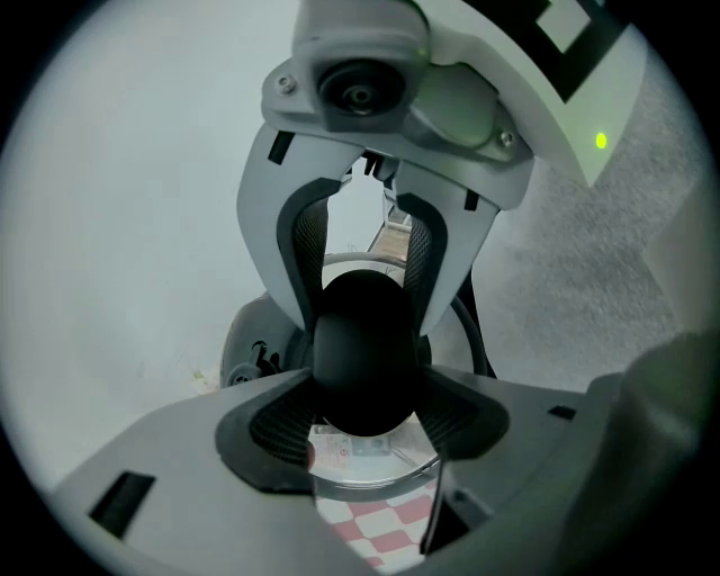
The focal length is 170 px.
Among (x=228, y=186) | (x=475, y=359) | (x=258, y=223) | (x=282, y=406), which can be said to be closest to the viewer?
(x=282, y=406)

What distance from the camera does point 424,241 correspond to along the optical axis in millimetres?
96

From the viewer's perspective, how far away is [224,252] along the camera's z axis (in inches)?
15.69

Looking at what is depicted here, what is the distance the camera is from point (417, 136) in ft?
0.173

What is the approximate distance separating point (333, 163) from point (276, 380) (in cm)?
9.7

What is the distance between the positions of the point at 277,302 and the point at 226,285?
0.476 metres

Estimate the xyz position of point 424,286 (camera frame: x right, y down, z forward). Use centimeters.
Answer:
(3.9, 0.0, 10.0)

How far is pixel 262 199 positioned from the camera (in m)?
0.071

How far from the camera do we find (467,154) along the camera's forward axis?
0.180ft

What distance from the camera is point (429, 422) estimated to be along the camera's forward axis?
2.63 inches

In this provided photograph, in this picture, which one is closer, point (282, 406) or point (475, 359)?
point (282, 406)

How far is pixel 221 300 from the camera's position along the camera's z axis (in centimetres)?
42.2

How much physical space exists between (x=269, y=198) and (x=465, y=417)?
0.122 meters

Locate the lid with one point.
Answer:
(360, 483)

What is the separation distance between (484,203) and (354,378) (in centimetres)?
11.0

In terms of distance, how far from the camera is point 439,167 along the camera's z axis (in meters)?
0.061

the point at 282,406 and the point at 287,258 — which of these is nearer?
the point at 282,406

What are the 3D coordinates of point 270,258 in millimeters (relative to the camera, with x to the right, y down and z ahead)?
(-51, -16, 89)
